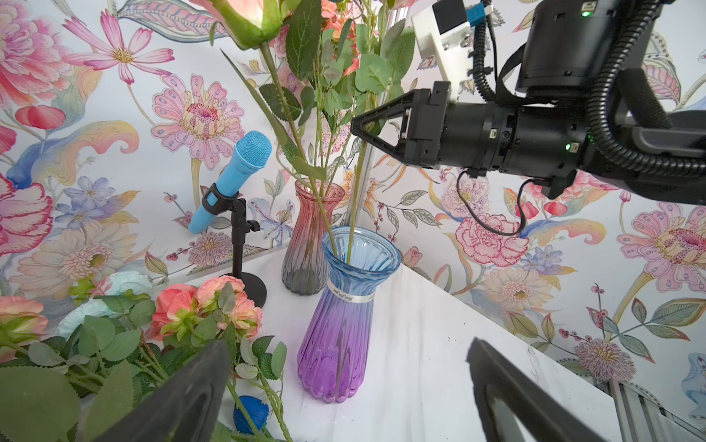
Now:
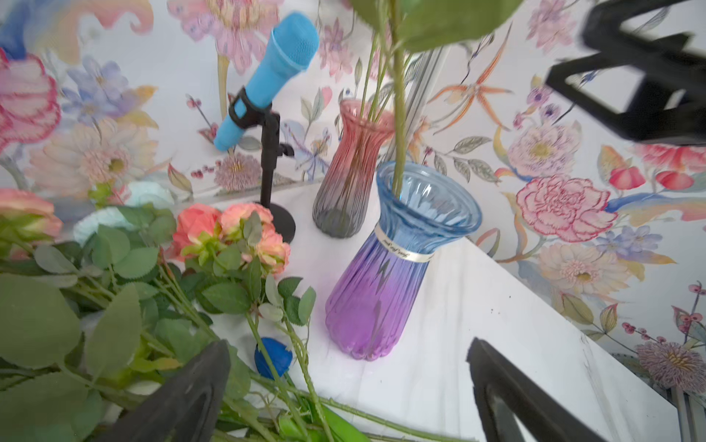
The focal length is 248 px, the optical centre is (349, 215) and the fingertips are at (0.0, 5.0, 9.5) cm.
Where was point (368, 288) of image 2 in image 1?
[328, 333]
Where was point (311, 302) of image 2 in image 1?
[283, 356]
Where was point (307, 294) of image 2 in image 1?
[278, 349]
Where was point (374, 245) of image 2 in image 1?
[328, 296]
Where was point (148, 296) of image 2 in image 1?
[134, 374]
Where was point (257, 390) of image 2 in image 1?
out of view
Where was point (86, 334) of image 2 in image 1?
[81, 415]
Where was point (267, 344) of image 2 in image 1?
[244, 401]
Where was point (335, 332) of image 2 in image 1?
[306, 381]
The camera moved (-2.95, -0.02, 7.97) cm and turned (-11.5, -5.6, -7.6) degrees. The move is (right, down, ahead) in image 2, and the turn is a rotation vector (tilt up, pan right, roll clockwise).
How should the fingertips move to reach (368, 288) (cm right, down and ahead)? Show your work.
Match in image 1: (328, 333)
Lens distortion: small
Without the rotation = (328, 333) rotated by (11.5, 5.6, 7.6) degrees = (342, 274)
Shift in x = 342 − 368 = -26 px
Pixels from centre = 342 − 349 = -7 px
Depth = (focal length × move right − pixels from centre × move ahead) / shift = (248 × (-2.95) − (-7) × 7.97) / (-26) = (-731.6 − (-55.79)) / (-26) = -675.81 / (-26) = 26.0 cm
Right of the camera ≈ 2.0 cm
Down from the camera ≈ 7.2 cm
Offset = (right, down, depth) − fingertips = (2.0, 7.2, 26.0) − (0.0, 5.0, 9.5) = (2.0, 2.2, 16.5) cm
Between the fingers? no
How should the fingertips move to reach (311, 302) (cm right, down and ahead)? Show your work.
Match in image 1: (283, 356)
Lens distortion: small, but non-square pixels can throw off triangulation
Depth ≈ 30.3 cm
Right of the camera ≈ -4.7 cm
Down from the camera ≈ 9.9 cm
Offset = (right, down, depth) − fingertips = (-4.7, 9.9, 30.3) − (0.0, 5.0, 9.5) = (-4.7, 4.9, 20.8) cm
Between the fingers? no
